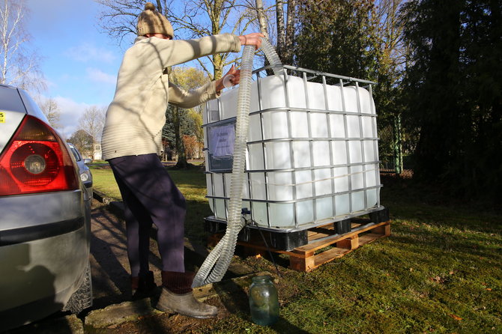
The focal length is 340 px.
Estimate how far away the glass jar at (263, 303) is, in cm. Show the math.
Edges: (260, 275), (267, 325)
Real span ≈ 30.2 cm
Span in pixels = √((267 − 260)² + (325 − 275)²) = 50 px
Depth = focal length × real span ÷ span in pixels = 340 × 30.2 ÷ 50 = 205.4 cm
